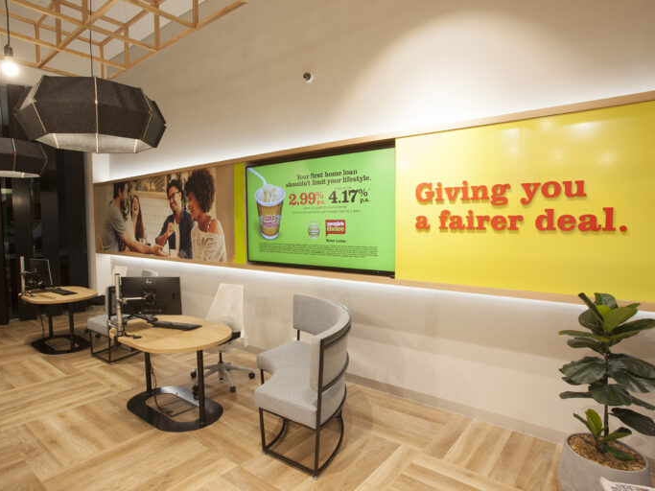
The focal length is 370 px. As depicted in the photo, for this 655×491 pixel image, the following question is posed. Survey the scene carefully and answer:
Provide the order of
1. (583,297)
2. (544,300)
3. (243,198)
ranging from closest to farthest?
(583,297) → (544,300) → (243,198)

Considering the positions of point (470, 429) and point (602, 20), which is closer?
point (602, 20)

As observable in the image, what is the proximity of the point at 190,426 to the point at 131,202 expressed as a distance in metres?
4.66

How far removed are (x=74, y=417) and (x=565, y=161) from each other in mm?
4583

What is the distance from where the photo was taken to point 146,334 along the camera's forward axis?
327 centimetres

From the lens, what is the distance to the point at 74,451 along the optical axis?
277 centimetres

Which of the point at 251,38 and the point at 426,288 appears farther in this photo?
the point at 251,38

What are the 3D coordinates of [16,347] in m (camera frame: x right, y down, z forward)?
(-4.45, 1.46, 5.10)

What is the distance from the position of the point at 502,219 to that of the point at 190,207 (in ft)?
13.5

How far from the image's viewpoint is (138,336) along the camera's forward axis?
3207mm

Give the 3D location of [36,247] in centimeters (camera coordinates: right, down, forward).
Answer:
(-543, 5, 667)

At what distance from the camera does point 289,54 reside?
4.25 metres

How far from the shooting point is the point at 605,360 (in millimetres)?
2282

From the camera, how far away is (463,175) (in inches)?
120

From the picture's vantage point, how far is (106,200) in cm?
696

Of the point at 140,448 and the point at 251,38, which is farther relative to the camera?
the point at 251,38

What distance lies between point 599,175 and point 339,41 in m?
2.72

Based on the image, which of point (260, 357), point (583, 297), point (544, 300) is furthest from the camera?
point (260, 357)

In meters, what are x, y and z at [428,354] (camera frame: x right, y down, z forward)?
(0.93, 1.01, 3.42)

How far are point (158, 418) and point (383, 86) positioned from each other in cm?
373

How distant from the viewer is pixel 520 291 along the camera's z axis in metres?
2.82

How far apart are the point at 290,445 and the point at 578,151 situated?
10.0ft

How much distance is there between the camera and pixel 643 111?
7.89 ft
